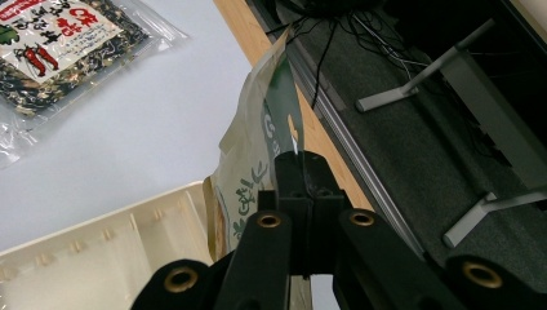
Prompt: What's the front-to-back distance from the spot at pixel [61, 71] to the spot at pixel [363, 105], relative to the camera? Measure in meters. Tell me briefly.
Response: Around 1.15 m deeper.

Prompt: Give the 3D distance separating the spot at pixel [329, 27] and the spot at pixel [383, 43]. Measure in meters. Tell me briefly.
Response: About 0.39 m, straight-line.

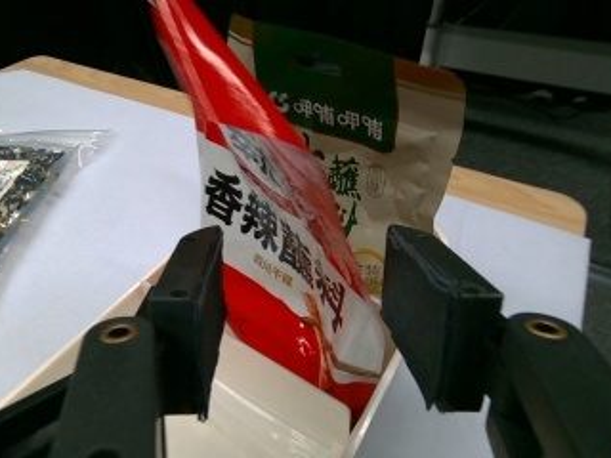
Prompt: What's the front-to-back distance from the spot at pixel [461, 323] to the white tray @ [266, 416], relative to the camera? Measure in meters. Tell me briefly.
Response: Around 0.15 m deeper.

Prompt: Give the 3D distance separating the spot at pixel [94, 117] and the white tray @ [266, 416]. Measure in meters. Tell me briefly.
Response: About 0.41 m, straight-line.

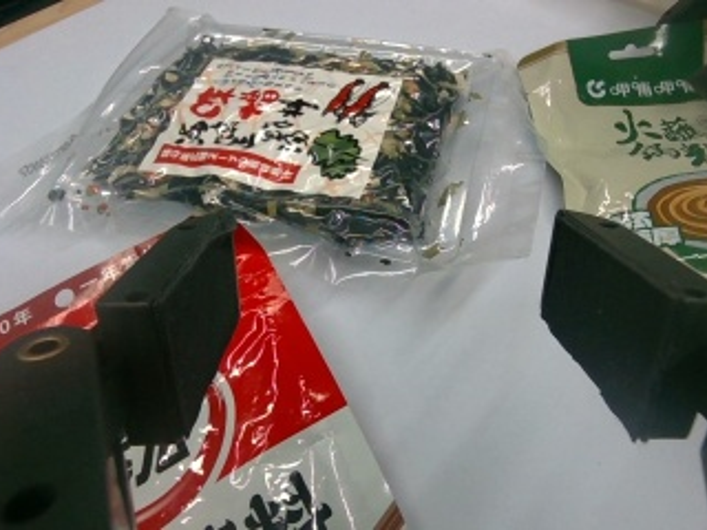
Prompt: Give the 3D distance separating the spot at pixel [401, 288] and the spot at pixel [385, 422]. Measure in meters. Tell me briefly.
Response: About 0.06 m, straight-line.

